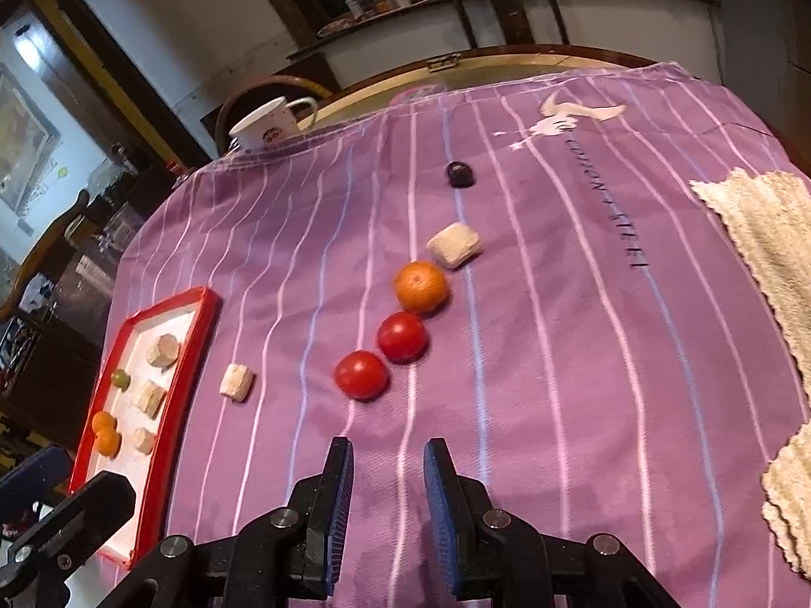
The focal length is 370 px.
[INFO] depth order the purple cloth at pixel (609, 370) vs the orange at pixel (420, 288) - farther: orange
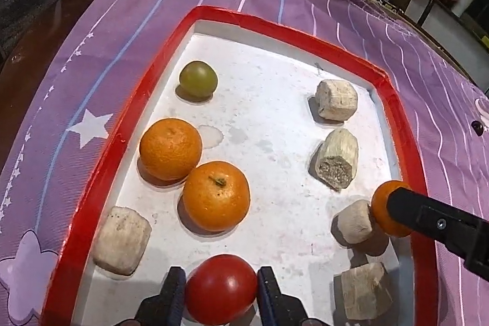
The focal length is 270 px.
[INFO] depth order the red tomato at pixel (221, 290) vs the green fruit at pixel (196, 79) - farther: green fruit
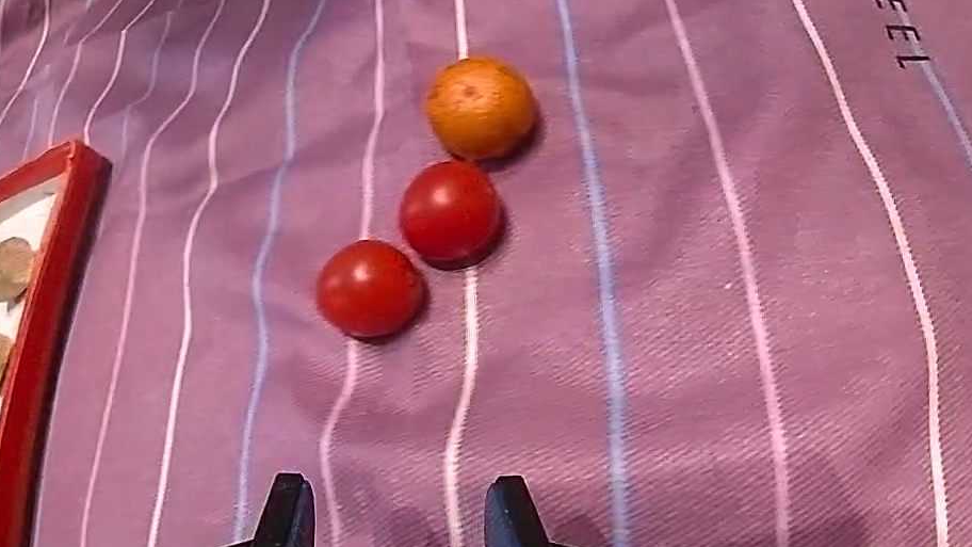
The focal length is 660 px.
[INFO] depth order the cloth at pixel (842, 325) vs the orange at pixel (482, 109) - farther: orange
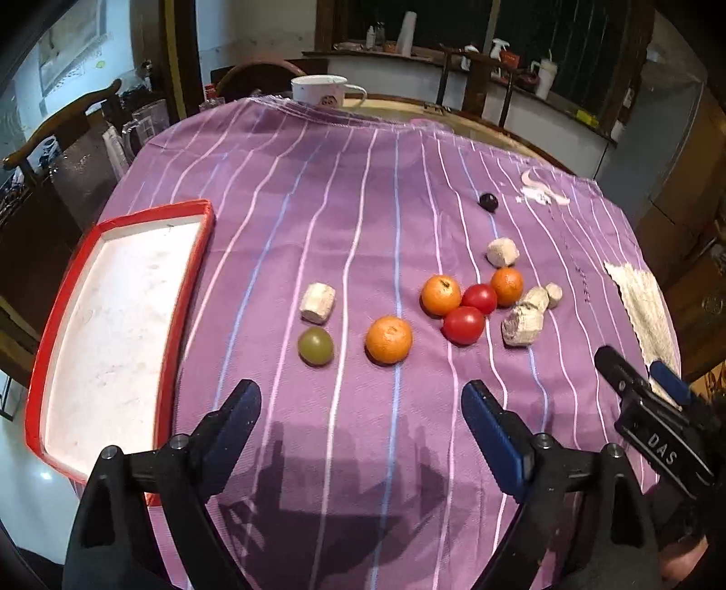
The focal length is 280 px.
[INFO] depth order the red-rimmed tray at pixel (157, 253) vs the green fruit at pixel (316, 349) - farther: red-rimmed tray
